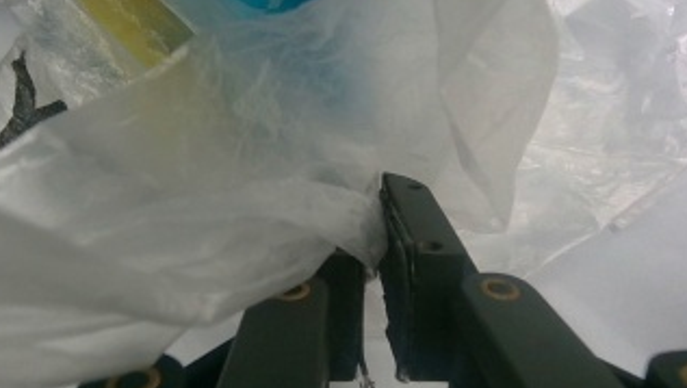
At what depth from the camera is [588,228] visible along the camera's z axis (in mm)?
138

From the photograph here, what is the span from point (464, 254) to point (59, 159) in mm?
115

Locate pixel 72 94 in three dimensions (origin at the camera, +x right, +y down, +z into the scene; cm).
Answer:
(-9.4, -3.5, 15.9)

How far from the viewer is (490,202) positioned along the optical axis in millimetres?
130

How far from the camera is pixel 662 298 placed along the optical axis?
0.433ft

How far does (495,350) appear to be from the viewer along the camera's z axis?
0.06 m

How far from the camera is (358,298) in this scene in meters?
0.08

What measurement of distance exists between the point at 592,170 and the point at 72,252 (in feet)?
0.47

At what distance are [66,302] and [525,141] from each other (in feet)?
0.43

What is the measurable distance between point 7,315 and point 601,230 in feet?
0.50

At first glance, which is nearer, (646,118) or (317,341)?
(317,341)

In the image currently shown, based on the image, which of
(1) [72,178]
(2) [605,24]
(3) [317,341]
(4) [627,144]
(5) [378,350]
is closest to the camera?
(3) [317,341]

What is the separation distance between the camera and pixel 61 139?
132mm

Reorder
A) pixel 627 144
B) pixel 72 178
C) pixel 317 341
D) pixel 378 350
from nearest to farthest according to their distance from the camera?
pixel 317 341, pixel 378 350, pixel 72 178, pixel 627 144

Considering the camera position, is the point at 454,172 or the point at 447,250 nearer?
the point at 447,250

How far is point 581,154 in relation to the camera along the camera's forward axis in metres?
0.15

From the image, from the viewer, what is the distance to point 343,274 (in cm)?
8.0

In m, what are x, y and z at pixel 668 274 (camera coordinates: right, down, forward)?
(0.092, 0.023, 0.136)

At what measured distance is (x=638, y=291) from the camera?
0.13 metres

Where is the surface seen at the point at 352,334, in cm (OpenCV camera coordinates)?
(0.1, 2.4, 8.0)

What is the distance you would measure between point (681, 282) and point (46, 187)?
6.96 inches

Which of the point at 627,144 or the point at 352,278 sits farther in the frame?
the point at 627,144

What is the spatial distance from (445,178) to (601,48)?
10.3 centimetres
